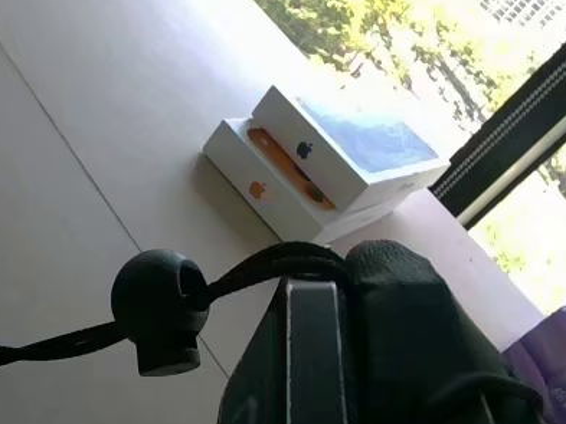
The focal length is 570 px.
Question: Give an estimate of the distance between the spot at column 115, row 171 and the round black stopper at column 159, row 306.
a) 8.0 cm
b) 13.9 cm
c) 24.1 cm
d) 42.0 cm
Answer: c

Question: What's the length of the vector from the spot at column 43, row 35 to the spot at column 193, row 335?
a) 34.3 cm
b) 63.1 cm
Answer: a

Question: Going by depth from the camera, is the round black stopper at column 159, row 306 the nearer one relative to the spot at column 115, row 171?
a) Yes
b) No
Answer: a

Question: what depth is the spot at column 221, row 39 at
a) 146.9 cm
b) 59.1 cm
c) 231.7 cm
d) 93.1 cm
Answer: b

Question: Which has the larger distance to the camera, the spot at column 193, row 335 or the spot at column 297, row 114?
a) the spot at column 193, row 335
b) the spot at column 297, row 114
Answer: b

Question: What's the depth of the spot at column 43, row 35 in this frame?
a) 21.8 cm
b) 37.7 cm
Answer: b

